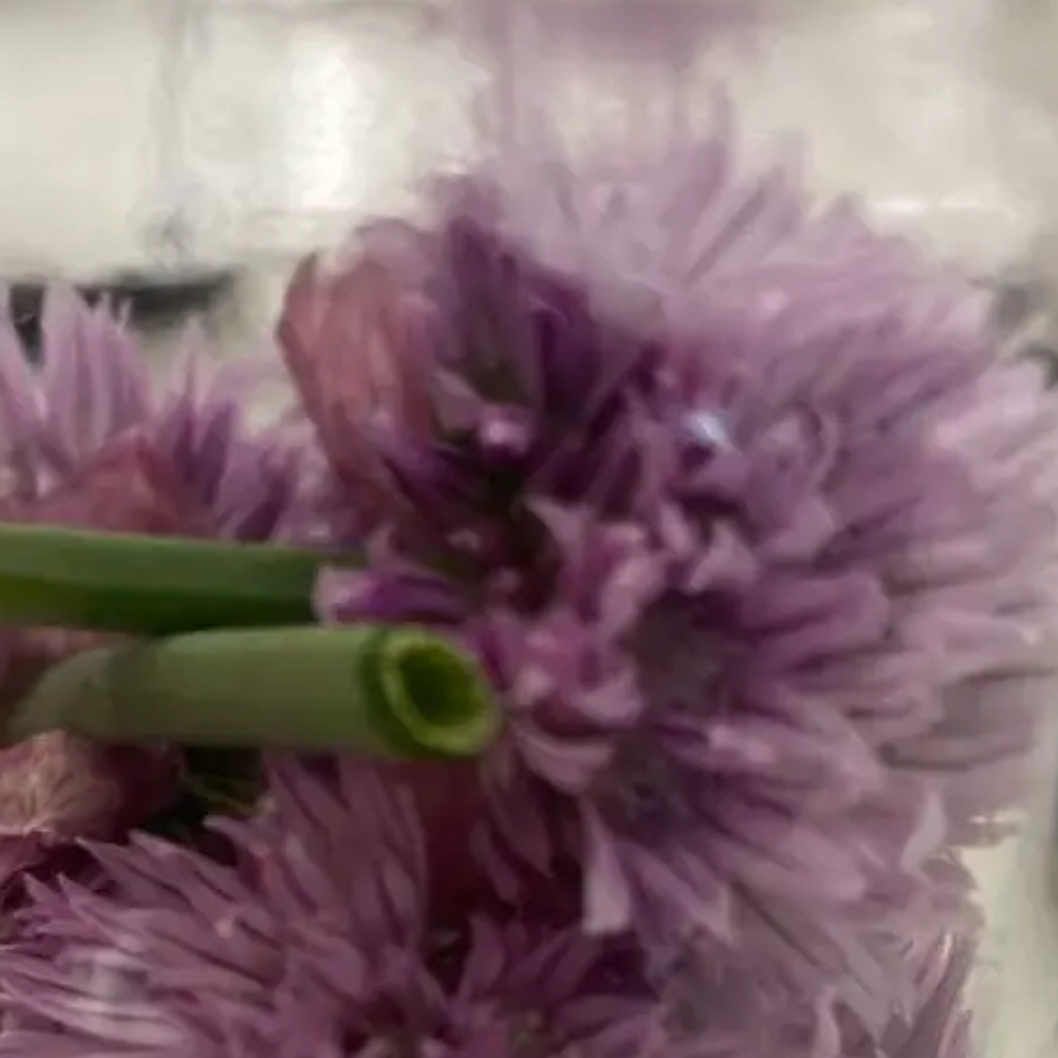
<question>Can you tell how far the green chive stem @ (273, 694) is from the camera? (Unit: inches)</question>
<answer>6.3 in.</answer>
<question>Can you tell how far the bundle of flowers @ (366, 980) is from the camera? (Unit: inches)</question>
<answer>6.6 in.</answer>
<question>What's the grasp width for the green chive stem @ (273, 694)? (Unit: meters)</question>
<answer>0.005 m.</answer>
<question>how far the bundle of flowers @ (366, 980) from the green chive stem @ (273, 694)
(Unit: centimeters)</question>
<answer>1.4 cm.</answer>
